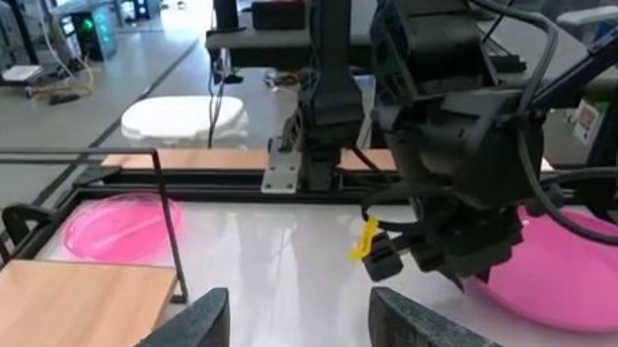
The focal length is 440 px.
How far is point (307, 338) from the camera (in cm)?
43.4
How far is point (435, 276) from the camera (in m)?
0.493
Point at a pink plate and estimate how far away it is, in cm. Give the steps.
Pixel: (115, 233)
Opposite edges: (62, 242), (165, 220)
Span in pixels = √((165 - 62)² + (242 - 220)²) = 105 px
Actual span ≈ 13.7 cm
Distance = focal length × actual span / span in pixels = 440 × 13.7 / 105 = 57.4 cm
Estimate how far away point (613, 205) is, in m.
0.558
